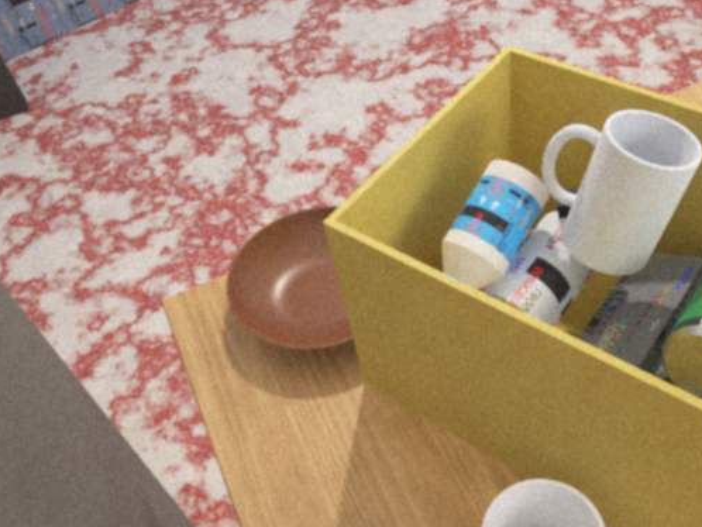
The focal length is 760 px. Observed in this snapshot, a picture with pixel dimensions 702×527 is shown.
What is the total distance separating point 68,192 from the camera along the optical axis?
2190 mm

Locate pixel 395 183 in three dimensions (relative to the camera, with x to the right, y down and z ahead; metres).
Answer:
(0.036, -0.064, 0.619)

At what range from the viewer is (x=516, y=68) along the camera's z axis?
690 mm

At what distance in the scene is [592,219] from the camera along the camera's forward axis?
1.882ft

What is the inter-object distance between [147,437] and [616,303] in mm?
1206

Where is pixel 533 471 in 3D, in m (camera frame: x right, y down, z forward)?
(0.153, 0.174, 0.625)

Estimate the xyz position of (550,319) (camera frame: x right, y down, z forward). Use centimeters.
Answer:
(16.4, 4.6, 61.8)

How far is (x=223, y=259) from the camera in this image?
6.328 feet

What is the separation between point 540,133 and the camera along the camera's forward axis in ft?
2.371

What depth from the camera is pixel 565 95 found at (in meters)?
0.672

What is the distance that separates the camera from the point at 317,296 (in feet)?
2.656

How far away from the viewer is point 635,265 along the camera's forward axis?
590mm

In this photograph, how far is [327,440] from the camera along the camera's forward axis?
0.699 m
